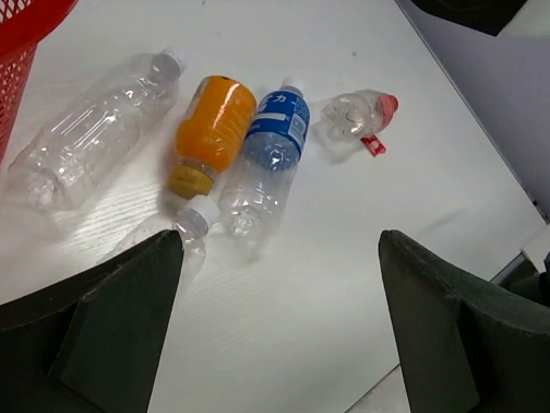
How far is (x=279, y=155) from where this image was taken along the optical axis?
42.6 cm

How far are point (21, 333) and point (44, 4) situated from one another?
0.542 feet

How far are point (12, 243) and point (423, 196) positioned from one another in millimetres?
492

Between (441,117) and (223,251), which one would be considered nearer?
(223,251)

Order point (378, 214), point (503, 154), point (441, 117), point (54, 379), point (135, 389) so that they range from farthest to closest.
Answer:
point (503, 154), point (441, 117), point (378, 214), point (135, 389), point (54, 379)

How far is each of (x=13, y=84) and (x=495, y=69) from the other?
0.80m

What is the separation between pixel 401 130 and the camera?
0.64m

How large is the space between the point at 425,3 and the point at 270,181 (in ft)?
0.85

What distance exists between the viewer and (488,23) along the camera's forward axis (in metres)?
0.19

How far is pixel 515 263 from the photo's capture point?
2.076ft

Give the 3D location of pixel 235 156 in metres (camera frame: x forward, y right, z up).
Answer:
(0.422, -0.039, 0.049)

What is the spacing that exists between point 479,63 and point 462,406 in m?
0.85

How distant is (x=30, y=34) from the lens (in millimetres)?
173

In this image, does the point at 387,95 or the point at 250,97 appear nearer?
the point at 250,97

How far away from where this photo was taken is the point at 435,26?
2.711ft

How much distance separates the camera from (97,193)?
38.3 centimetres

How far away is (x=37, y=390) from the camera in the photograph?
0.233 feet

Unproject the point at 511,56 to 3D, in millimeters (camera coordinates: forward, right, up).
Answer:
(742, 430, 273)

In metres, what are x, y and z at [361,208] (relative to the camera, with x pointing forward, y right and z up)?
(0.529, 0.108, -0.002)

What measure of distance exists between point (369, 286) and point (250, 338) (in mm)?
160

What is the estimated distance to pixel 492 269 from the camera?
603mm

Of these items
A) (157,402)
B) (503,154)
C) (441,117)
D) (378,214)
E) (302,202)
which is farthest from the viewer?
(503,154)

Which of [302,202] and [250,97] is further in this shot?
[302,202]
